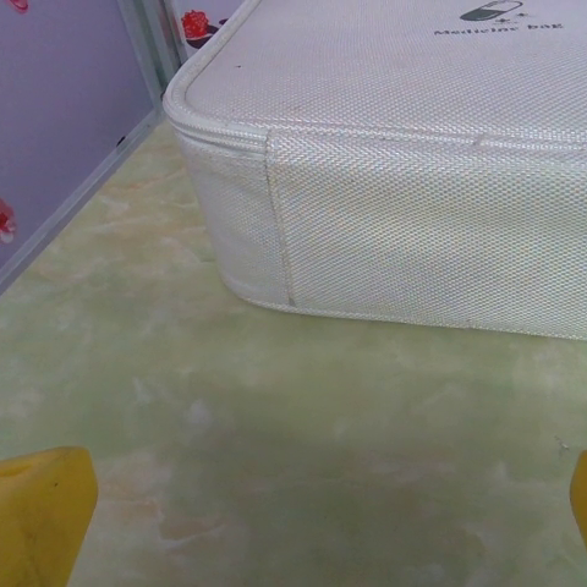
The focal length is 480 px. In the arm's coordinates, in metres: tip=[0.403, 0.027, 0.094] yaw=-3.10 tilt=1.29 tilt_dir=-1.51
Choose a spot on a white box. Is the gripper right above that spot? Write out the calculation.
White box: at (404, 162)
Where the gripper would land: (345, 562)
Error right in the image ≈ 0.023 m
Error up in the image ≈ 0.093 m
Image right, in the arm's axes = (cos(yaw), sin(yaw)) = (cos(-3.10), sin(-3.10)) = (-0.999, -0.042)
Image up, in the arm's axes = (-sin(yaw), cos(yaw)) = (0.042, -0.999)
Move = error right * image right + error up * image up = 0.023 * (-0.999, -0.042) + 0.093 * (0.042, -0.999) = (-0.019, -0.094) m
Goal = tip + move = (0.403, 0.027) + (-0.019, -0.094) = (0.384, -0.067) m
Length of the move = sqrt((-0.019)^2 + (-0.094)^2) = 0.096 m
Lined up (within 0.02 m)? 0.096 >= 0.02, so no
